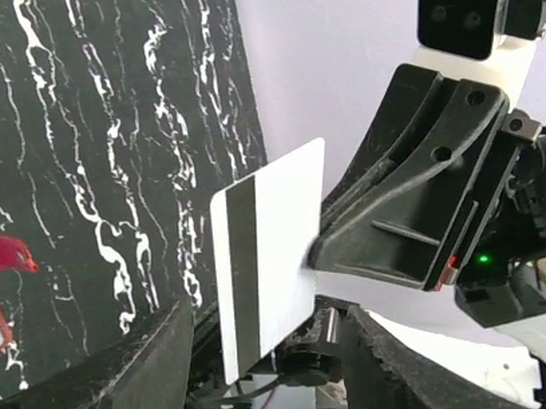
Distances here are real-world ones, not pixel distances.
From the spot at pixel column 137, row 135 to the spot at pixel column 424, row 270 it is 31.2 cm.
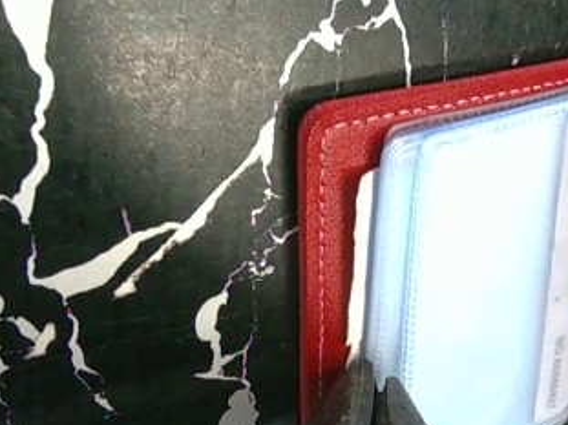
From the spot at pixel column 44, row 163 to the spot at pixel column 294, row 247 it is 4.4 cm.
